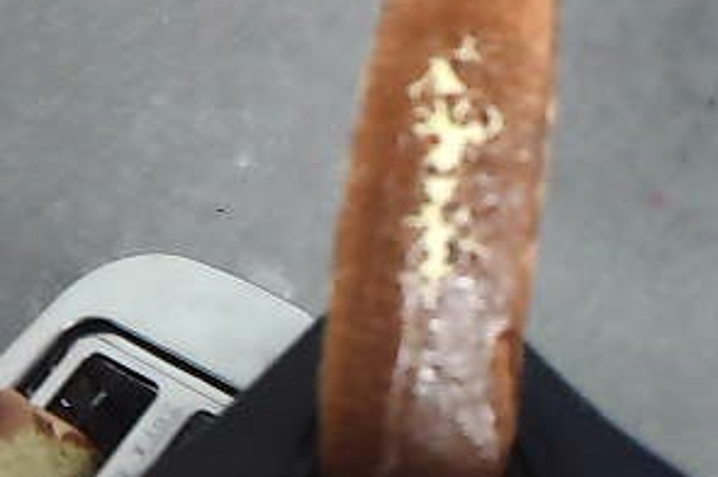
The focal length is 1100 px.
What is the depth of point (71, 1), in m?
0.85
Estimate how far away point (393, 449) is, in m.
0.09
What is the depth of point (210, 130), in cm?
75.4
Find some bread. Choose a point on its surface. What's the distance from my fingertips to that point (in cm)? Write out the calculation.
Where the fingertips would meet: at (407, 329), depth ≈ 13.3 cm
Bread: at (441, 215), depth ≈ 8.6 cm
Ahead = object depth − fingertip depth = 8.6 − 13.3 = -4.7 cm
Right of the fingertips ≈ 0.3 cm
Down from the fingertips ≈ -1.8 cm
Distance = √(ahead² + right² + down²) = √((-4.7)² + 0.3² + (-1.8)²) = 5.0 cm
